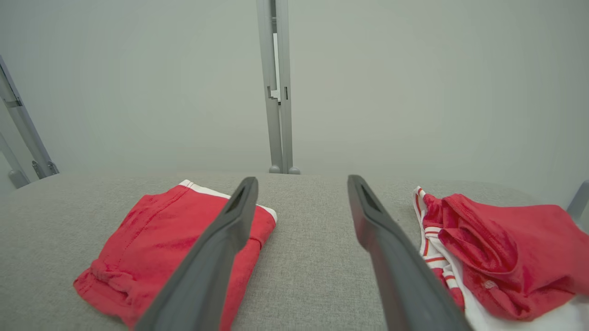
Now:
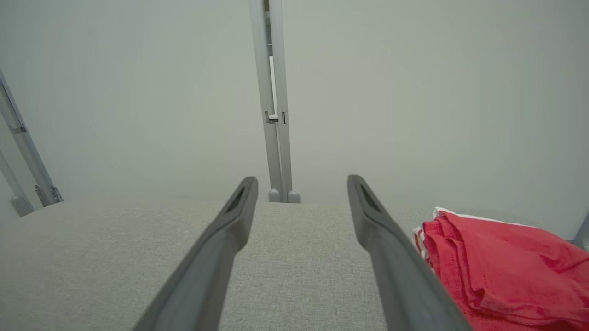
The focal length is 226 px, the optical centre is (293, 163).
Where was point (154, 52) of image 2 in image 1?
[154, 22]
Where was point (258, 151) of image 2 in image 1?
[259, 127]
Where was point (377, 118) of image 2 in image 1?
[378, 95]
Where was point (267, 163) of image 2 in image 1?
[268, 140]
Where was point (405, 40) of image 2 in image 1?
[410, 15]
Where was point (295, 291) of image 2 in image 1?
[303, 244]
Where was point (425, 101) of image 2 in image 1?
[426, 79]
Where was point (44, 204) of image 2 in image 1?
[40, 177]
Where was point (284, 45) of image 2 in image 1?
[288, 18]
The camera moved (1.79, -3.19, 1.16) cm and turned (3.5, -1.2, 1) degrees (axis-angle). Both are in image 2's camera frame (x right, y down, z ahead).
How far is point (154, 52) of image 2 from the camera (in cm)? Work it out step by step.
Same point in image 1: (154, 22)
Lens distortion: small
Without the rotation = (154, 22) rotated by (-3.5, 1.2, -1) degrees = (163, 44)
Shift in x = 163 - 154 = 9 px, too small to triangulate
Depth ≈ 66.3 cm
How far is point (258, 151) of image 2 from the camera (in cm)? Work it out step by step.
Same point in image 1: (259, 127)
Lens distortion: small
Without the rotation = (259, 127) rotated by (-3.5, 1.2, -1) degrees = (264, 142)
Shift in y = 142 - 151 = -9 px, too small to triangulate
Depth ≈ 73.4 cm
